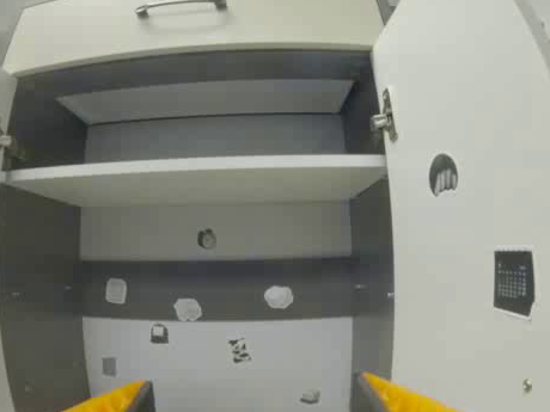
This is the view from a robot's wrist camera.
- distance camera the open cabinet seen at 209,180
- About 449 mm.
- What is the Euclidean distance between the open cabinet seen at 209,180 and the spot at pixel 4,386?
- Just about 390 mm.
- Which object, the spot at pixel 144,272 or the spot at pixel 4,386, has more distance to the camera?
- The spot at pixel 144,272 is further.
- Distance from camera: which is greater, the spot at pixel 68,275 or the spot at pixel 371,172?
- The more distant is the spot at pixel 68,275.
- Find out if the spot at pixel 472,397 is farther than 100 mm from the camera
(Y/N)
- Y
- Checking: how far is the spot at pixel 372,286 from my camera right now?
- The depth is 509 mm.
